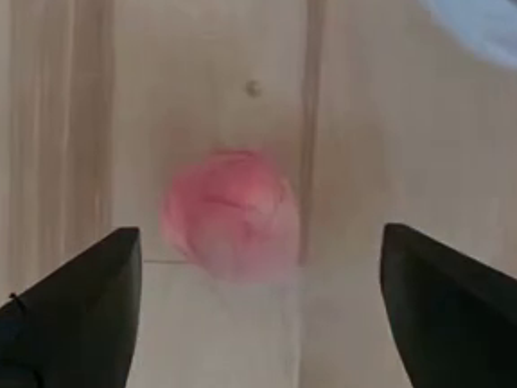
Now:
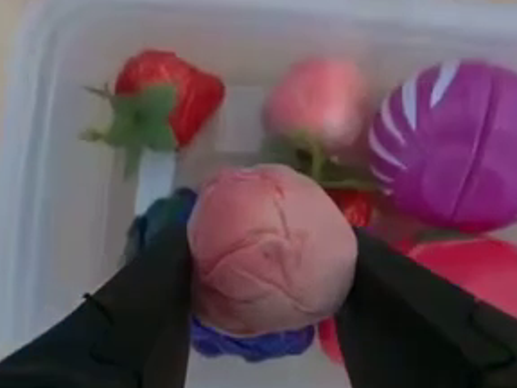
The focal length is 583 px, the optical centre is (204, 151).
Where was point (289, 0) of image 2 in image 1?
out of view
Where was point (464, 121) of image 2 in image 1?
out of view
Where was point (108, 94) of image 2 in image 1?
out of view
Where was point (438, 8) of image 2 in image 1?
out of view
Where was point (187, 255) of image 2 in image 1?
on the gripper
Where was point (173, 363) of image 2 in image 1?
on the gripper
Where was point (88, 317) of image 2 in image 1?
on the gripper
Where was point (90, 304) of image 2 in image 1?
on the gripper
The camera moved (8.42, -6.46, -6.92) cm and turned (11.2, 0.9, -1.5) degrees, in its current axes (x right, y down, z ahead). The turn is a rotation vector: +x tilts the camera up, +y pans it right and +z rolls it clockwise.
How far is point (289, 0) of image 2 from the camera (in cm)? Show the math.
Same point in image 1: out of view, so can't triangulate
Depth by eye ≈ 15.8 cm
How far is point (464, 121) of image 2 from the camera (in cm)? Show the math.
Same point in image 1: out of view, so can't triangulate
Depth by eye ≈ 15.9 cm
